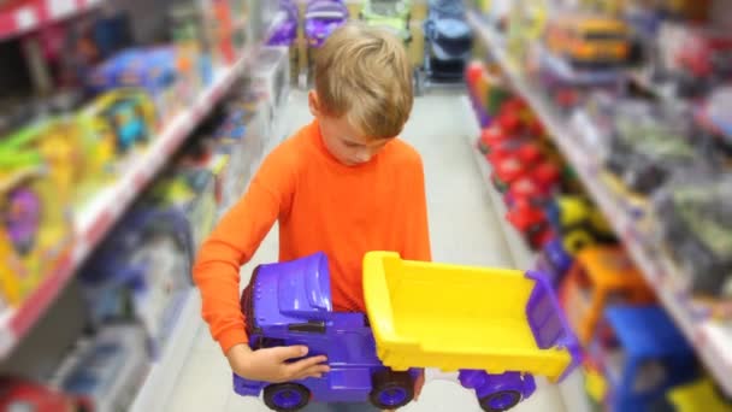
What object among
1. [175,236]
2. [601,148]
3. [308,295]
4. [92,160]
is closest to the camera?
[308,295]

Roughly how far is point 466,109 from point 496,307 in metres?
2.90

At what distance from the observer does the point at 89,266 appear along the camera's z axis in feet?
4.61

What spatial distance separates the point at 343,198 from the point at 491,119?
6.57 ft

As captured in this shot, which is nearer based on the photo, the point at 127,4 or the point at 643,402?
the point at 643,402

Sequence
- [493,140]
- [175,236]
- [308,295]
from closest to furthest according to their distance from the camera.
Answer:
[308,295]
[175,236]
[493,140]

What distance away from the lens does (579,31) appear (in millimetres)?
1448

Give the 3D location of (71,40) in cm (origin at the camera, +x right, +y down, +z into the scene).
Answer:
(-68, -38, 130)

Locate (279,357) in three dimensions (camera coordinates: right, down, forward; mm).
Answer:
(-137, 240, 893)

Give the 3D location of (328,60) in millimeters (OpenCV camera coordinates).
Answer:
(-63, -240, 930)

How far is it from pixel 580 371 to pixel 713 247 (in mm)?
725

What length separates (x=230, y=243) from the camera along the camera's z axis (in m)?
0.93

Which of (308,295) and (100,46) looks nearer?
(308,295)

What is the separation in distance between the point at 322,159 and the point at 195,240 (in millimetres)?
920

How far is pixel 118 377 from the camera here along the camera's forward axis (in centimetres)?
132

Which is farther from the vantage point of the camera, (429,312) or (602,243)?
(602,243)

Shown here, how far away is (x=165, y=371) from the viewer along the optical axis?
5.38ft

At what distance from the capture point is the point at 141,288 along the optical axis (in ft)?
4.89

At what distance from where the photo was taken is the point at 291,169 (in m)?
1.02

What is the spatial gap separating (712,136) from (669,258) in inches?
11.7

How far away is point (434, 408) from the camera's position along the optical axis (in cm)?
169

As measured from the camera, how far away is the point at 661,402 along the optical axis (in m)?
1.31

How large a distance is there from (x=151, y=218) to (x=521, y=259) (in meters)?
1.39
